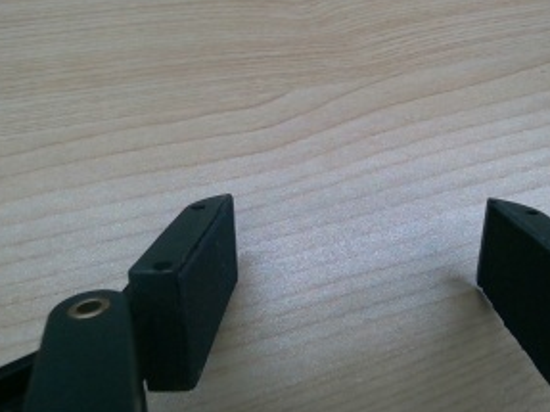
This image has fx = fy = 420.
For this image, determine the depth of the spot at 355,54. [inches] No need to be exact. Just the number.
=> 6
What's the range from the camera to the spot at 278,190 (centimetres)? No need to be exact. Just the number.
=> 12
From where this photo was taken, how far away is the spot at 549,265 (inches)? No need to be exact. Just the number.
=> 3
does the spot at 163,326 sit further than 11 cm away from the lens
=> Nope.
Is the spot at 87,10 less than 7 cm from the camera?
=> Nope.
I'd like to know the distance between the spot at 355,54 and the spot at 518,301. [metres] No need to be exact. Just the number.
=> 0.11
